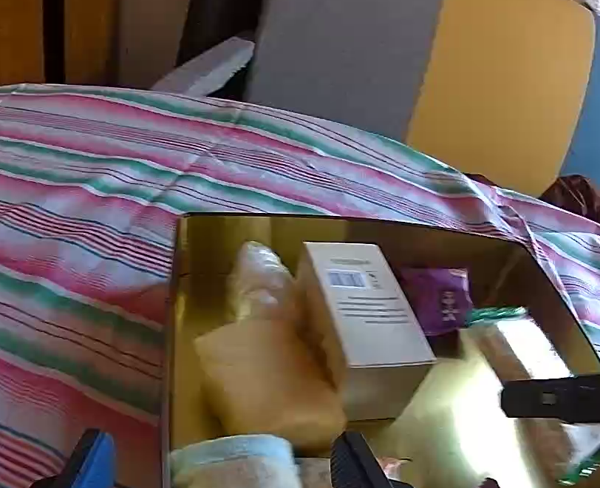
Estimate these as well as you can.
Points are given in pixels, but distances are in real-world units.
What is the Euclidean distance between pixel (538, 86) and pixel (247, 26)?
The distance is about 69 centimetres.
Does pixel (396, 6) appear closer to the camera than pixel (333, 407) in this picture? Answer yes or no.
no
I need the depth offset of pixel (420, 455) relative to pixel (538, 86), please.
-66 centimetres.
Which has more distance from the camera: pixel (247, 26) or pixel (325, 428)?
Looks like pixel (247, 26).
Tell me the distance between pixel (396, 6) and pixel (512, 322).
Best guess: 87 centimetres.
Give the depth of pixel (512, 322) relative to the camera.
I'd estimate 24 centimetres.
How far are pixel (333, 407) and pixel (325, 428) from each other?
The distance is about 1 centimetre.
